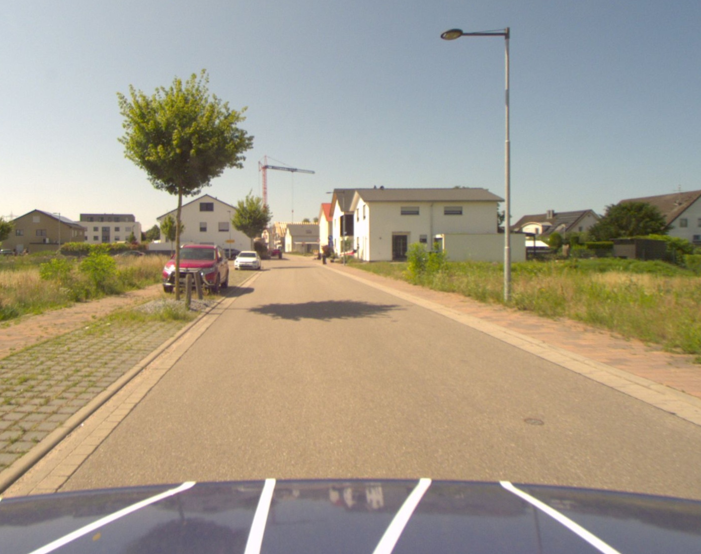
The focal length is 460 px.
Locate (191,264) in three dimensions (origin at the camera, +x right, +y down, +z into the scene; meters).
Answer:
(-5.29, -0.41, 14.45)

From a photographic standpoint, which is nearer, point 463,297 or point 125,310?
point 125,310

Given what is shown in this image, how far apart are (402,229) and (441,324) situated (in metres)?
34.4

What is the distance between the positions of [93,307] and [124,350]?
5485mm

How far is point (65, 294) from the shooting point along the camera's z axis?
418 inches

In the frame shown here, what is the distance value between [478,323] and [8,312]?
9.67m

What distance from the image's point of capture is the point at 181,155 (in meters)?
10.1

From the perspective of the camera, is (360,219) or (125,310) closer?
(125,310)

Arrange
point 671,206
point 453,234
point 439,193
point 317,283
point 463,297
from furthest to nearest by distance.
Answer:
point 671,206, point 439,193, point 453,234, point 317,283, point 463,297

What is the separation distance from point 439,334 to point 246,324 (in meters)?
3.88

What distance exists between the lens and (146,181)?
10.5 meters

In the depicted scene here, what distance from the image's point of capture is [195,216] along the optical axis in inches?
2420

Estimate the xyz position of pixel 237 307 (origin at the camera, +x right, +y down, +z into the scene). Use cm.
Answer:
(-325, 85, 1262)

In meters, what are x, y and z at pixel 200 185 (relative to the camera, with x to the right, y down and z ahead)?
(-3.80, -2.27, 10.85)

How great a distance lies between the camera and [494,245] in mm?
41950

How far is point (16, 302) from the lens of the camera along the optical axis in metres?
9.41

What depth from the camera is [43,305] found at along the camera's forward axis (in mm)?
10073

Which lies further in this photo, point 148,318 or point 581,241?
point 581,241

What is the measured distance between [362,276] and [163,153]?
16311mm

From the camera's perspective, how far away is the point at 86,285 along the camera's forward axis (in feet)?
42.7

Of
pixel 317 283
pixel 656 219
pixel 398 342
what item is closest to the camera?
pixel 398 342

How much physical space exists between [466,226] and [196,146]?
37.7m

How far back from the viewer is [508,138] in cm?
1122
